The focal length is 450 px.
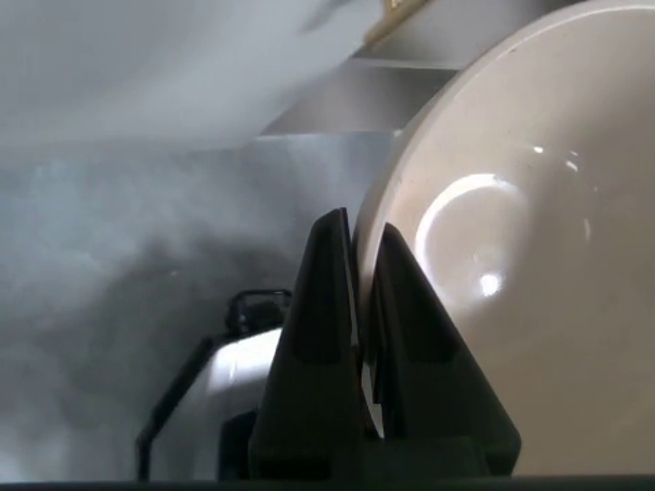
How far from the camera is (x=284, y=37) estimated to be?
1.089ft

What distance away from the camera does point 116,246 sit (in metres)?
0.727

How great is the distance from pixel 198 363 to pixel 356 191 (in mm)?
504

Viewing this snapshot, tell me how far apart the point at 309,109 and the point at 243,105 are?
330 mm

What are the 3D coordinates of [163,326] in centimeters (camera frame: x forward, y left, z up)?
(76.5, 28.4, -14.0)

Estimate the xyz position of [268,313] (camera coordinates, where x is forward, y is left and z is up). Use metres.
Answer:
(0.633, 0.084, -0.096)

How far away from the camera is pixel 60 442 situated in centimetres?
70.4

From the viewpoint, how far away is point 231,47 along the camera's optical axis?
0.332 m

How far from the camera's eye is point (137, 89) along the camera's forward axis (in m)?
0.386

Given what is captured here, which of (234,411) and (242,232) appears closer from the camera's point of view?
(234,411)

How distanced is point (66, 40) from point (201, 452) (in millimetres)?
495

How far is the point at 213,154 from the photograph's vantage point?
2.631 feet

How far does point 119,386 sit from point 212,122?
483 millimetres

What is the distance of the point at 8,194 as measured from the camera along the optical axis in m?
0.656

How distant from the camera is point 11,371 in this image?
26.24 inches

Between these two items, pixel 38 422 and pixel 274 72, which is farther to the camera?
pixel 38 422

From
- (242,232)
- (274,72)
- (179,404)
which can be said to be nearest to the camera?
(274,72)

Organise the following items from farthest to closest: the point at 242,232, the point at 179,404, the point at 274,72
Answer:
the point at 242,232, the point at 179,404, the point at 274,72

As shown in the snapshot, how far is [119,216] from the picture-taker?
2.388ft

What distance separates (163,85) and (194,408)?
0.394 m

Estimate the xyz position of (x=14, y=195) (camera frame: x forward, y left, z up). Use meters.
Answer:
(0.660, 0.471, 0.075)

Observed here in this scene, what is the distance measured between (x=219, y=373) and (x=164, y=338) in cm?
24.2
